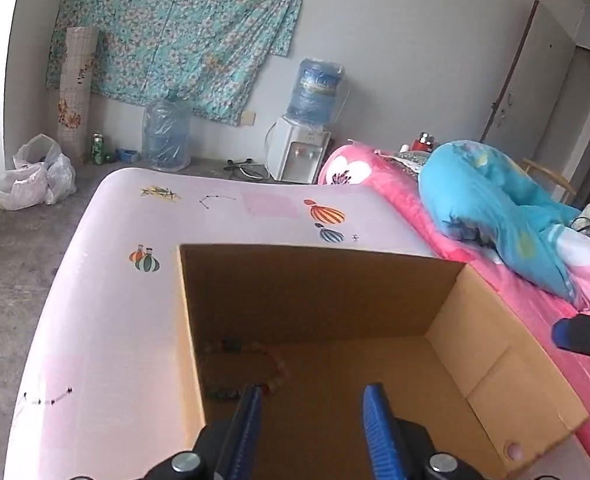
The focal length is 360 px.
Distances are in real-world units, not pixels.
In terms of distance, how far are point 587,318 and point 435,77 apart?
2416 millimetres

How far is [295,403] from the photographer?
0.294 m

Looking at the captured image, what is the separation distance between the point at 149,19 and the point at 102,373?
2.017 metres

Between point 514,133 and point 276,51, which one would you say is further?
point 514,133

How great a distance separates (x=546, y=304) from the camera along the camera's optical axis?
0.548 m

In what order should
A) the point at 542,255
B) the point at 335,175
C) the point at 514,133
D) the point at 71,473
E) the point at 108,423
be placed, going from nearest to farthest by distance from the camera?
the point at 71,473, the point at 108,423, the point at 542,255, the point at 335,175, the point at 514,133

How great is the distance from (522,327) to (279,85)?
6.739 feet

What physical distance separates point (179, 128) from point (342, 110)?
98.7 centimetres

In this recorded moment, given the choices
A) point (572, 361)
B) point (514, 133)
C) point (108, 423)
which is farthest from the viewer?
point (514, 133)

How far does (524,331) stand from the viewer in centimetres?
28.5

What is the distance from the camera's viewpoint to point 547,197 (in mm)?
780

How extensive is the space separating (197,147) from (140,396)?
206.6 cm

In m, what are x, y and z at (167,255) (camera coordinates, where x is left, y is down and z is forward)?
(0.162, 0.015, 0.440)

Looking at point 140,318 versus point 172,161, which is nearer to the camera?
point 140,318

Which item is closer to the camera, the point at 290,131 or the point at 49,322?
the point at 49,322

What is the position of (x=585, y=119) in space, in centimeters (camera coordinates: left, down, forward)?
(-273.8, -134.5, 252.5)

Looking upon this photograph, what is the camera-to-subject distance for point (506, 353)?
11.81 inches

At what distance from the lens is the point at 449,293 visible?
0.382 metres

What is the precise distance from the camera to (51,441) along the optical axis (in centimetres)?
19.9

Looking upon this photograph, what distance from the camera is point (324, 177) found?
1.071 m

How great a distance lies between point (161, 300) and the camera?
1.201 feet

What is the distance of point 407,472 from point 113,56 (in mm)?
2203

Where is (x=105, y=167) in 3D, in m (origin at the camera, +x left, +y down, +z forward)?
(1.058, -0.451, 1.816)
